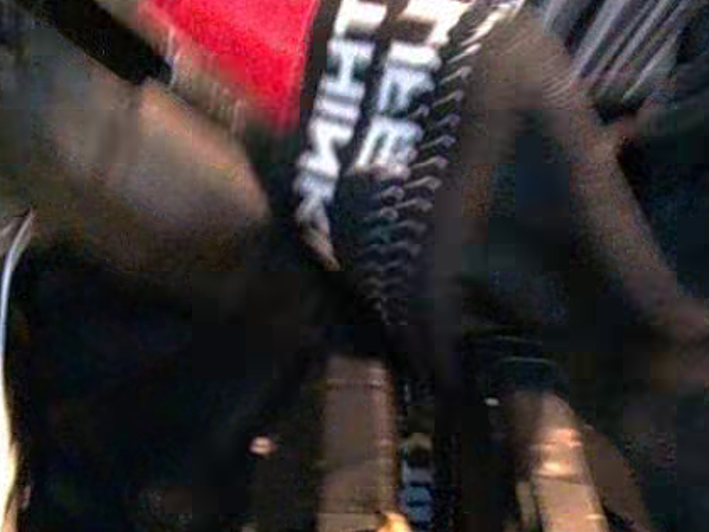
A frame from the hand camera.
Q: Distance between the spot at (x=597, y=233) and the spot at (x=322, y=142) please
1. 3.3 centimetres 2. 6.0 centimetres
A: 1
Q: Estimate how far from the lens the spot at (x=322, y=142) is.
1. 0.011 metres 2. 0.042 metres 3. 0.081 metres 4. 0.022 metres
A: 3
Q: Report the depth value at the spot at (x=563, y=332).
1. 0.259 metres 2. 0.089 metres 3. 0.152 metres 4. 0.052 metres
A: 2
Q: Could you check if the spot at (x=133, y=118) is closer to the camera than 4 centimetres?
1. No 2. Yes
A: 1
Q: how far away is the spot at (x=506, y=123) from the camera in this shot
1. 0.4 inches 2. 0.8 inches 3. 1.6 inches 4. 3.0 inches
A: 4
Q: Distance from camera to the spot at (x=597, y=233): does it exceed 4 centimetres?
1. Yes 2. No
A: 1
